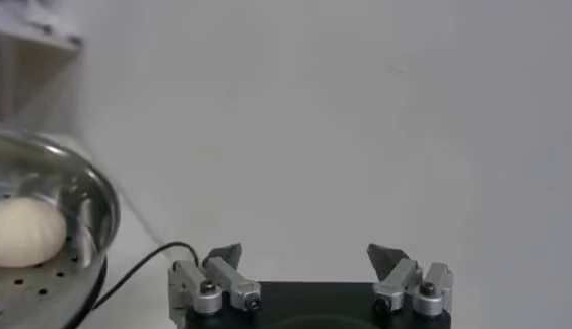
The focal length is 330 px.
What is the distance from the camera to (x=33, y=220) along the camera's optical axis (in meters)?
0.320

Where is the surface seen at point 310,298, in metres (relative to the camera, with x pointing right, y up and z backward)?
(0.012, -0.062, -0.152)

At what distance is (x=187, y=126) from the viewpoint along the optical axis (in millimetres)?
595

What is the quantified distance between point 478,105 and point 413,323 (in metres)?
0.242

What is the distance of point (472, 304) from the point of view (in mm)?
308

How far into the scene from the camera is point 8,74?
1136 mm

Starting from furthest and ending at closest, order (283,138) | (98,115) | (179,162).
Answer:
(98,115) → (179,162) → (283,138)

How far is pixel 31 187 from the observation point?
393mm

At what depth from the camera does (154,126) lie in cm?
65.4

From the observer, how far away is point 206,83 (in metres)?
0.559

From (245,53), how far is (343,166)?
0.233 m

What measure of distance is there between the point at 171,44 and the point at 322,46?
13.38 inches

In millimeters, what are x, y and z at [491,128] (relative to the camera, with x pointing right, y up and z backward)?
(186, 33, -298)

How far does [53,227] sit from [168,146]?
310mm

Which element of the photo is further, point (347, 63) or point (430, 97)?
point (347, 63)

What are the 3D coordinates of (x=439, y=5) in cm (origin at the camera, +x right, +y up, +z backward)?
(15.0, 15.4, -32.2)

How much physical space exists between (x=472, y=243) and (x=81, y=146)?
854 mm

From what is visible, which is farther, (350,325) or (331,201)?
(331,201)

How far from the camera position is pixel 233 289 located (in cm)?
14.5

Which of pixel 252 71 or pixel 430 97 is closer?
pixel 430 97

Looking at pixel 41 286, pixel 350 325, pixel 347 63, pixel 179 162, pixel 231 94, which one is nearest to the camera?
pixel 350 325

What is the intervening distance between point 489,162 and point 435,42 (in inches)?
5.04

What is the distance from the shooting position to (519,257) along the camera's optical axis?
0.285m
